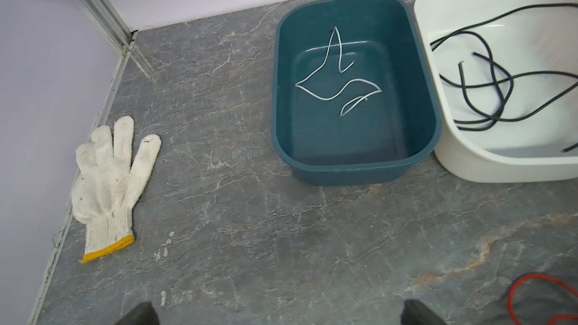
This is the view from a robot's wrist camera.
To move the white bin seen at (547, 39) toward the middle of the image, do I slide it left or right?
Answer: left
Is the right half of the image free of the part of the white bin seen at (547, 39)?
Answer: no
